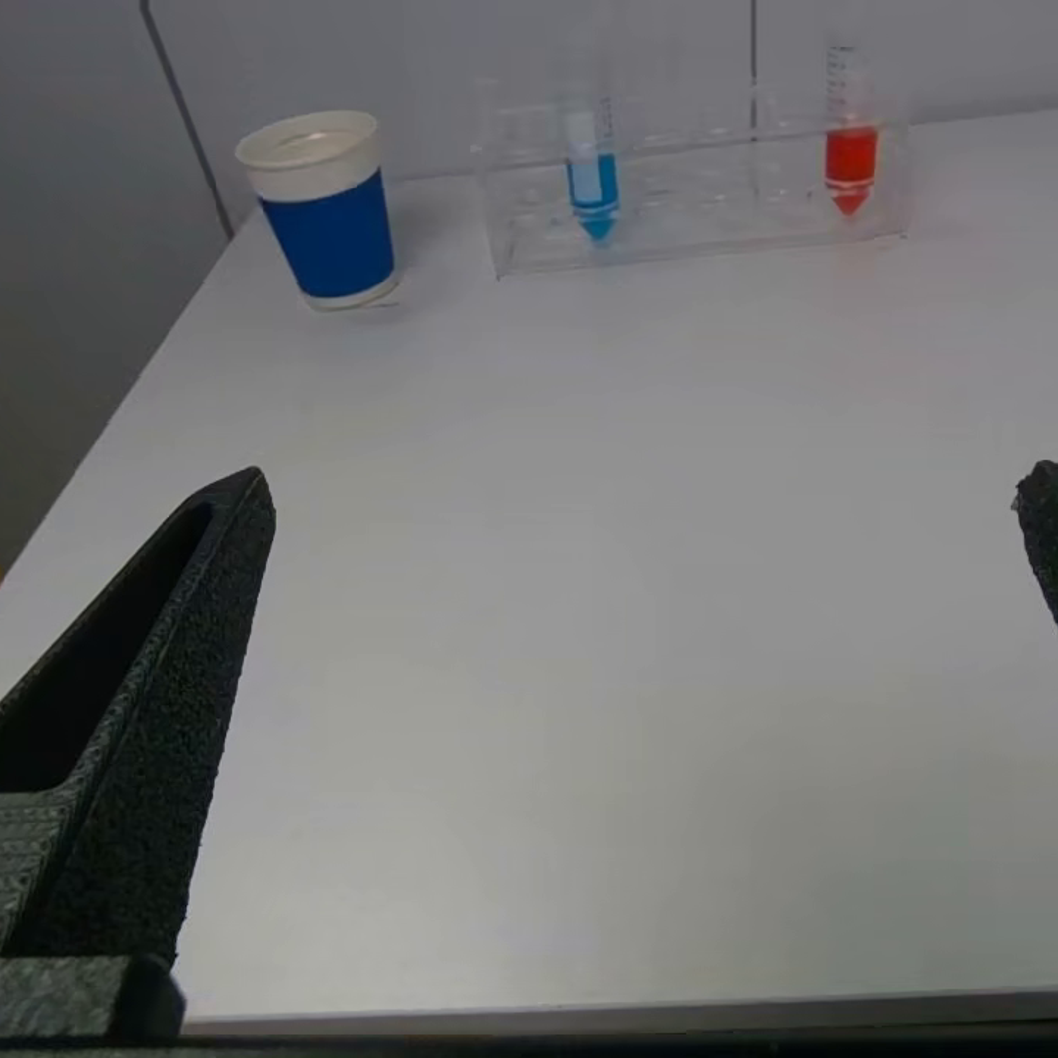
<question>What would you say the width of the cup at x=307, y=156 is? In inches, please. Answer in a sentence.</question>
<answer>From the image, the width of the cup at x=307, y=156 is estimated at 2.6 in.</answer>
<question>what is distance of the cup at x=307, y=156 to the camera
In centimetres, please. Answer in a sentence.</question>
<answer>From the viewpoint of this photo, the cup at x=307, y=156 is 54.7 cm away.</answer>
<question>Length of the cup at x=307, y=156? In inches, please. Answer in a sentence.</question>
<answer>In real life, the cup at x=307, y=156 is about 4.5 in long.</answer>
